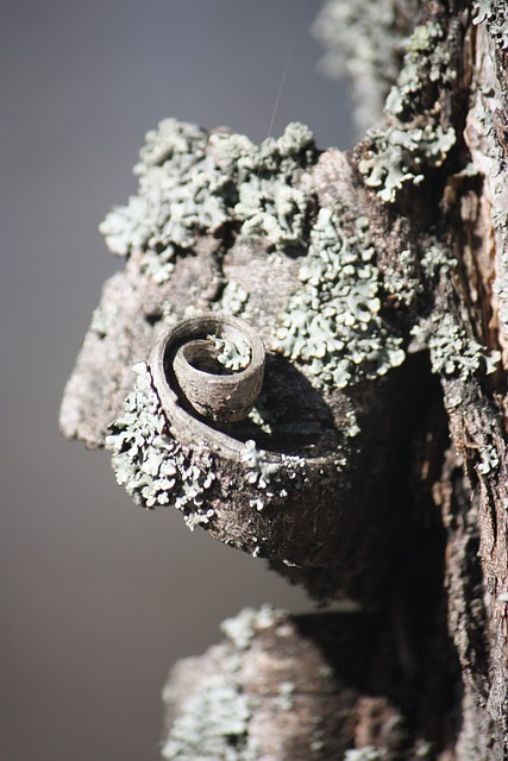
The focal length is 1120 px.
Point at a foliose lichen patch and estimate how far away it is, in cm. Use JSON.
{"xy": [209, 193], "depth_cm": 11.9}
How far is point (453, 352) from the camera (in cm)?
11.4
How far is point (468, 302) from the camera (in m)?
0.12
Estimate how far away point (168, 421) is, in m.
0.10
